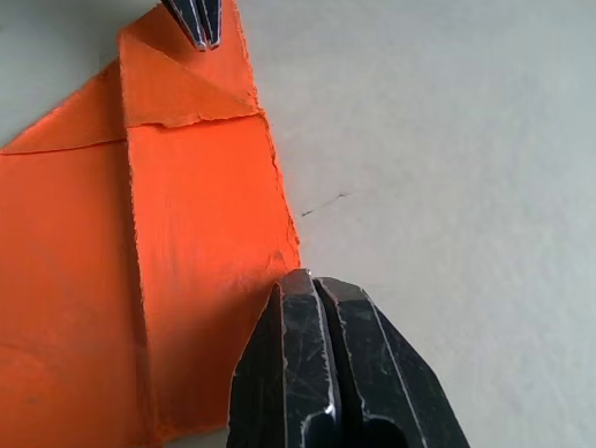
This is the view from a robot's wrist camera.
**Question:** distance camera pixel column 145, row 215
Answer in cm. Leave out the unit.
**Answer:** 10.9

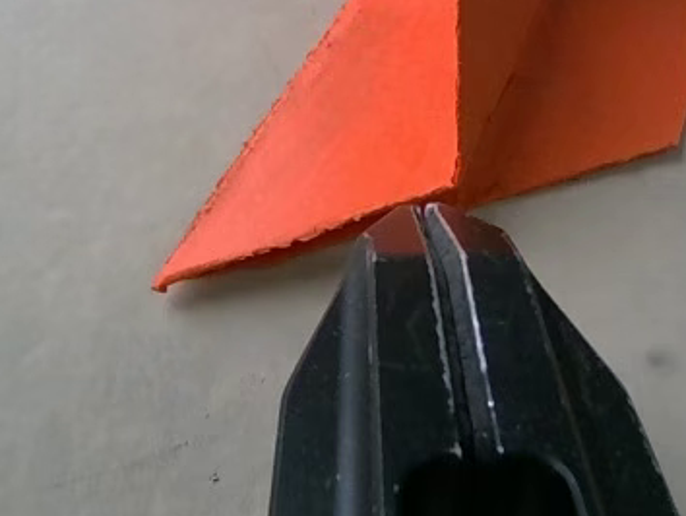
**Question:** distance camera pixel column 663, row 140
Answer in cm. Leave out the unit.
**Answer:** 14.3

